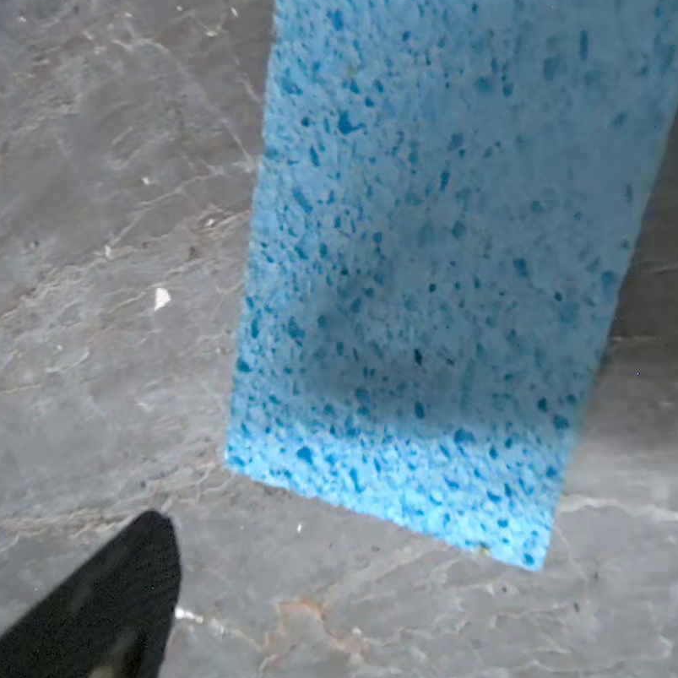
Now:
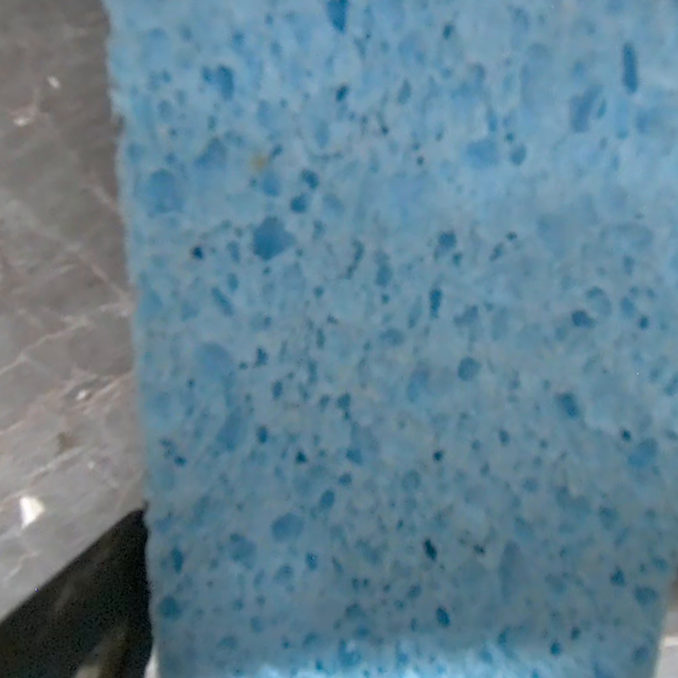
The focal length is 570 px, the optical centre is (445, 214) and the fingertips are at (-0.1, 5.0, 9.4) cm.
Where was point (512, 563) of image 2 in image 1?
[471, 379]
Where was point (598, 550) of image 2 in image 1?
[531, 381]
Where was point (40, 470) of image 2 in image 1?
[174, 270]
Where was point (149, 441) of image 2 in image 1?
[253, 244]
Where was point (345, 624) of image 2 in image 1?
[354, 401]
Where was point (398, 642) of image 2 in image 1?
[386, 423]
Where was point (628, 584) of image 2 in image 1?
[549, 412]
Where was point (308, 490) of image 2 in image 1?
[345, 296]
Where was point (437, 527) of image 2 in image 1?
[424, 340]
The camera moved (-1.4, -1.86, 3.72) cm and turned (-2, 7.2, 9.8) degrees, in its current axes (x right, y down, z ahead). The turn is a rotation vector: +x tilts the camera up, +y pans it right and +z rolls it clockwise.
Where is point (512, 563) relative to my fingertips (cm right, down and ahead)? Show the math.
Match in image 1: (471, 379)
Lens distortion: small
Without the rotation = (471, 379) rotated by (2, -7.2, -9.8) degrees = (425, 357)
Shift in y = 357 - 563 = -206 px
Pixels from centre = 357 - 214 = 143 px
Depth = (focal length * move down - pixels from centre * move ahead) / shift = (570 * (-1.86) - 143 * 3.72) / (-206) = (-1060.2 - 531.96) / (-206) = -1592.16 / (-206) = 7.7 cm
Right of the camera ~ 0.9 cm
Down from the camera ~ 4.4 cm
Offset = (right, down, depth) - fingertips = (0.9, 4.4, 7.7) - (-0.1, 5.0, 9.4) = (1.0, -0.6, -1.7) cm
Is that point where the fingertips would close? maybe
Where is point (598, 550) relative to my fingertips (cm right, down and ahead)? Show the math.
Match in image 1: (531, 381)
Lens distortion: small
Without the rotation = (531, 381) rotated by (2, -7.2, -9.8) degrees = (483, 347)
Shift in y = 347 - 550 = -203 px
Pixels from centre = 347 - 214 = 133 px
Depth = (focal length * move down - pixels from centre * move ahead) / shift = (570 * (-1.86) - 133 * 3.72) / (-203) = (-1060.2 - 494.76) / (-203) = -1554.96 / (-203) = 7.7 cm
Right of the camera ~ 2.1 cm
Down from the camera ~ 4.3 cm
Offset = (right, down, depth) - fingertips = (2.1, 4.3, 7.7) - (-0.1, 5.0, 9.4) = (2.2, -0.7, -1.7) cm
Is that point where the fingertips would close? maybe
